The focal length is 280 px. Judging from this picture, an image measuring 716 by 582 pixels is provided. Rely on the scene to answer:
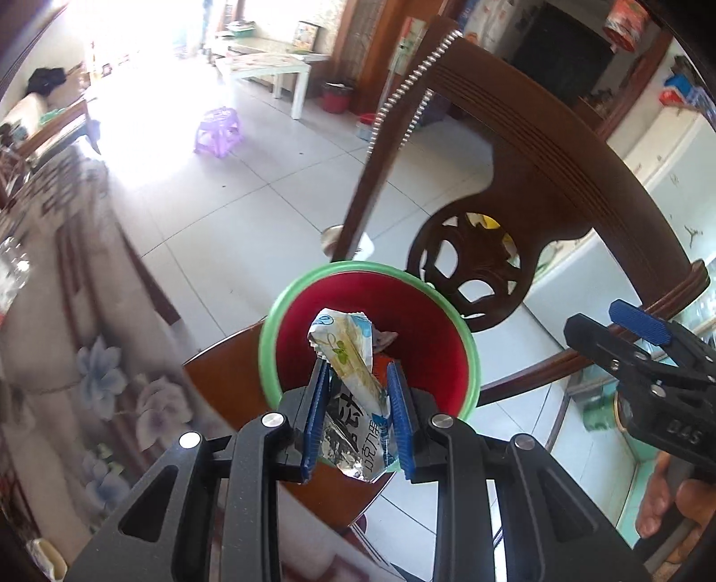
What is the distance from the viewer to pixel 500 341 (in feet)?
3.86

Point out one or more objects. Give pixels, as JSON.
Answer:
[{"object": "floral-patterned table", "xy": [67, 314]}]

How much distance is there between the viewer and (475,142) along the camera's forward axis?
2199 mm

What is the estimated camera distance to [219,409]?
412 millimetres

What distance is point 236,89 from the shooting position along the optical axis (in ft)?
5.79

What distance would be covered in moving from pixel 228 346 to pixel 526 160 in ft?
1.77

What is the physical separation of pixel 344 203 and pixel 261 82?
182.9 centimetres

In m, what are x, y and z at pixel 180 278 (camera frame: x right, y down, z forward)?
(-0.708, -0.094, 0.928)

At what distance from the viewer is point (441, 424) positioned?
0.08m

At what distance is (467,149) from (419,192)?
1062mm

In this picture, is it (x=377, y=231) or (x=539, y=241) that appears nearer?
(x=539, y=241)

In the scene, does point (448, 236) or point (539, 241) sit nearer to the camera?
point (539, 241)

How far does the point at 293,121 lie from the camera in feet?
5.27

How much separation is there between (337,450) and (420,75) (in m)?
0.34

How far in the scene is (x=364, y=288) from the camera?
369mm

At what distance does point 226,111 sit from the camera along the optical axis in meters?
1.19

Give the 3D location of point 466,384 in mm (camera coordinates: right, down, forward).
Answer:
(127, 96, 294)
